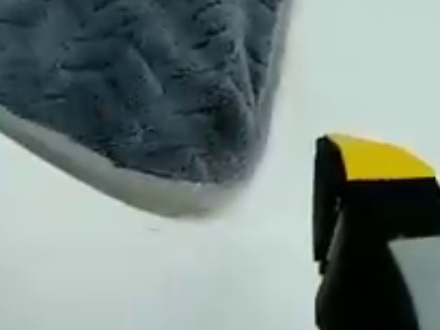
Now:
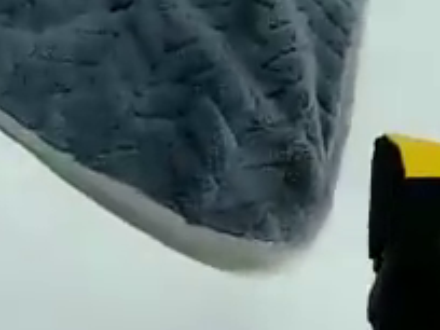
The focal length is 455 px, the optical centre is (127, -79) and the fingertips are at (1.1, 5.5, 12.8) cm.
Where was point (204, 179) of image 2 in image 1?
[128, 124]
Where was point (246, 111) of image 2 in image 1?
[171, 59]
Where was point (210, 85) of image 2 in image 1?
[133, 36]
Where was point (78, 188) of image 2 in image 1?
[12, 138]
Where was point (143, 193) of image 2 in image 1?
[72, 139]
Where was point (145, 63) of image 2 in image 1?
[75, 21]
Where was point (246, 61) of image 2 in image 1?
[175, 17]
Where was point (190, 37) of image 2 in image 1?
out of view
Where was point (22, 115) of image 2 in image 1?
out of view
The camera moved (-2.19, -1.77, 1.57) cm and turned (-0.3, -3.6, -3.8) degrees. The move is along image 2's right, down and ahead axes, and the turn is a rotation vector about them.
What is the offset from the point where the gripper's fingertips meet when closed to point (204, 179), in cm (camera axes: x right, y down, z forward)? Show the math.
Match in image 1: (128, 124)
Lens distortion: too large to triangulate
Depth by eye ≈ 14.6 cm
Right of the camera ≈ 2.8 cm
Down from the camera ≈ 9.5 cm
Offset = (right, down, depth) - fingertips = (2.8, 9.5, 14.6) - (1.1, 5.5, 12.8) = (1.7, 4.0, 1.8) cm
Between the fingers? no
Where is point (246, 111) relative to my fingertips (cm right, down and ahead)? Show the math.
Match in image 1: (171, 59)
Lens distortion: too large to triangulate
Depth by eye ≈ 17.0 cm
Right of the camera ≈ 4.9 cm
Down from the camera ≈ 7.7 cm
Offset = (right, down, depth) - fingertips = (4.9, 7.7, 17.0) - (1.1, 5.5, 12.8) = (3.8, 2.2, 4.2) cm
Between the fingers? no
